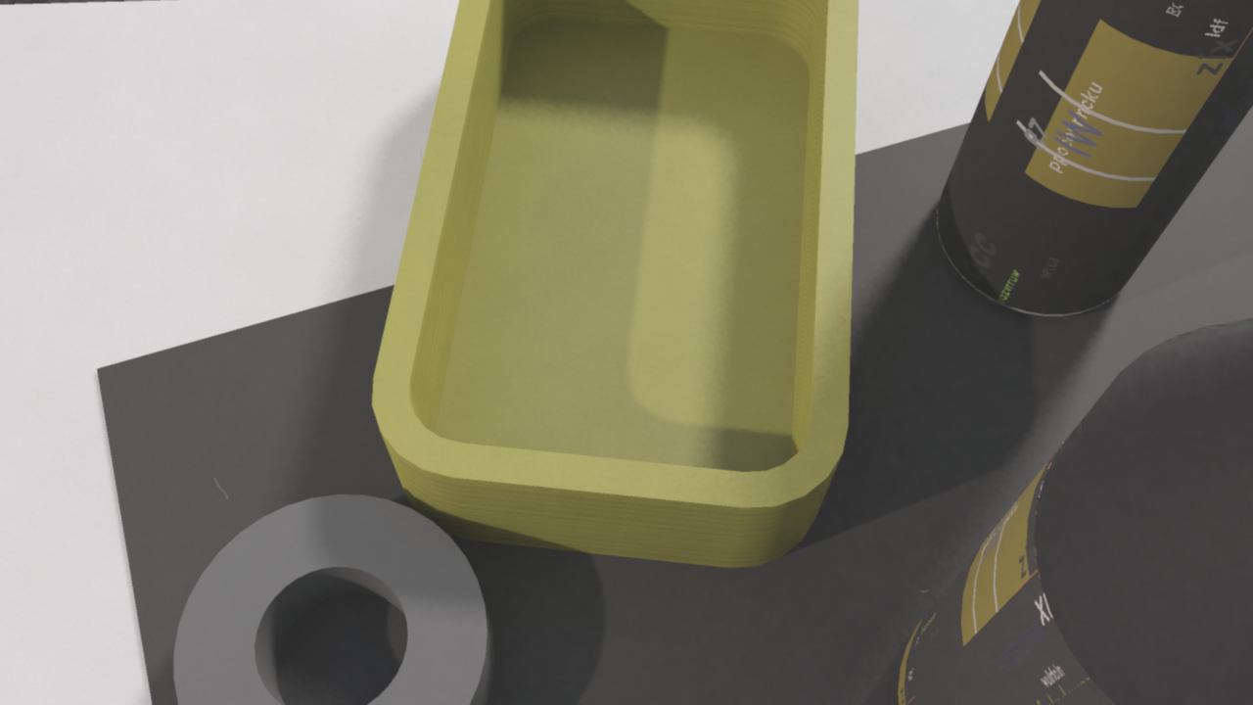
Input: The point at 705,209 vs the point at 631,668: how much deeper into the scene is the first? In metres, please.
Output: Looks like 0.054 m.
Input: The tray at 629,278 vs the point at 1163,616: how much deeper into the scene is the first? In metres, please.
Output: Looks like 0.173 m.
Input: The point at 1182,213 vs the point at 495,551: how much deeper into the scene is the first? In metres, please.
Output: Looks like 0.047 m.
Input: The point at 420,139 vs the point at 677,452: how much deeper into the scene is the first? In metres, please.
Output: Looks like 0.048 m.
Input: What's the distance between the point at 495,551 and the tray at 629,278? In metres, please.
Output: Just about 0.079 m.
